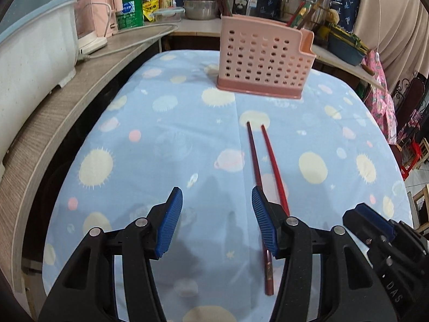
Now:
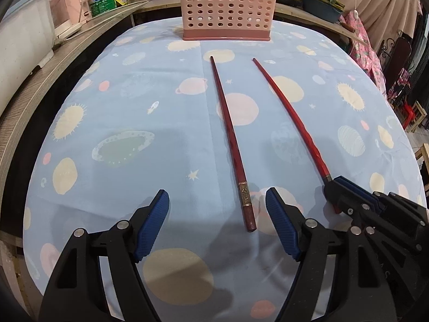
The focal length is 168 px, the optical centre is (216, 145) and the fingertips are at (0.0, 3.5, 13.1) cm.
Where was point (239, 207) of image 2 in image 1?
[263, 279]
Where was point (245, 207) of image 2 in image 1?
[268, 281]
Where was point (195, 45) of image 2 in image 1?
[230, 99]
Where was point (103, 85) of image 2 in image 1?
[134, 135]
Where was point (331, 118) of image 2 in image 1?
[345, 198]
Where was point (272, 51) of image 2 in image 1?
[303, 117]
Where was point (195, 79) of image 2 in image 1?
[233, 151]
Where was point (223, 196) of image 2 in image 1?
[252, 271]
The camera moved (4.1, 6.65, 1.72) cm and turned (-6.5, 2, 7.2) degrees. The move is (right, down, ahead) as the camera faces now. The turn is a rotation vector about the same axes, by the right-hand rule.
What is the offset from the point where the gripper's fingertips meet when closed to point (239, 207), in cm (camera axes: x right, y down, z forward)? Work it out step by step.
Same point in image 1: (263, 279)
Lens distortion: too large to triangulate
Depth by eye ≈ 12.4 cm
Right of the camera ≈ 1.8 cm
Down from the camera ≈ 4.8 cm
Offset = (right, down, depth) − fingertips = (1.8, 4.8, 12.4) − (0.0, 3.5, 13.1) = (1.8, 1.3, -0.7) cm
If I closed now, would that point be between the fingertips? maybe
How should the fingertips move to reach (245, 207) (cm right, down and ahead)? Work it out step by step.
Same point in image 1: (268, 281)
Lens distortion: too large to triangulate
Depth by eye ≈ 12.1 cm
Right of the camera ≈ 2.2 cm
Down from the camera ≈ 4.8 cm
Offset = (right, down, depth) − fingertips = (2.2, 4.8, 12.1) − (0.0, 3.5, 13.1) = (2.2, 1.3, -1.0) cm
If I closed now, would that point be between the fingertips? maybe
